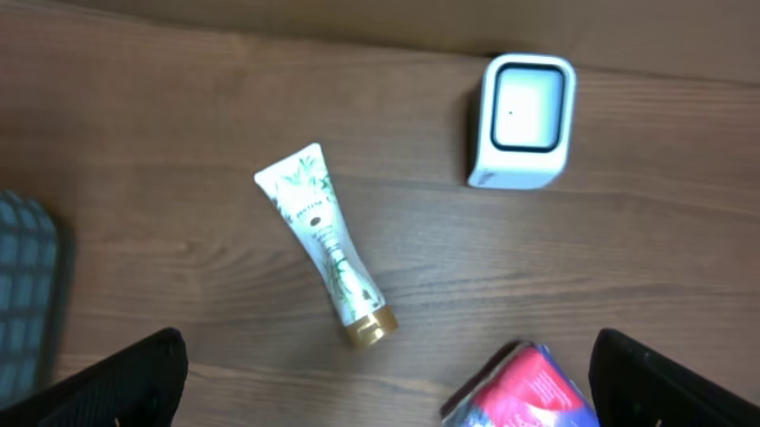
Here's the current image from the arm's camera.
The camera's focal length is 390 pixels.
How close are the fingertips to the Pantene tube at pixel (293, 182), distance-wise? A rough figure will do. 32 cm
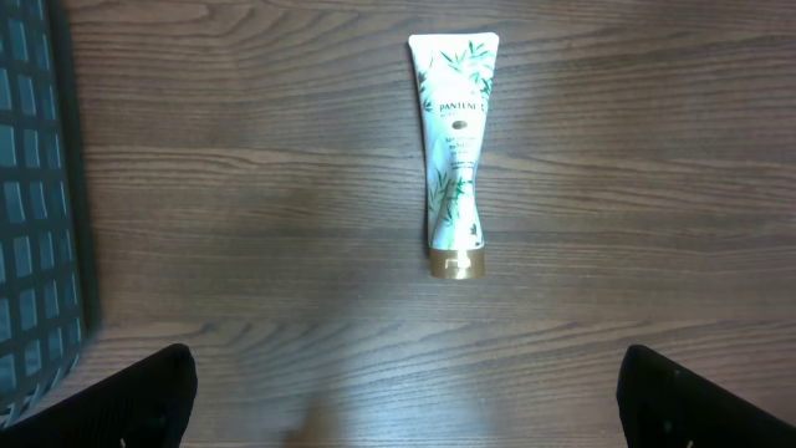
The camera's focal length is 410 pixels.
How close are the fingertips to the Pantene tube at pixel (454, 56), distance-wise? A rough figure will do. 31 cm
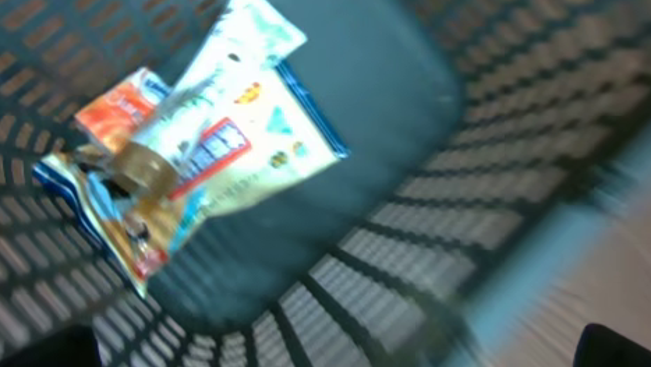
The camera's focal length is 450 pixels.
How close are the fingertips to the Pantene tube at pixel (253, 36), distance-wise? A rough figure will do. 36 cm
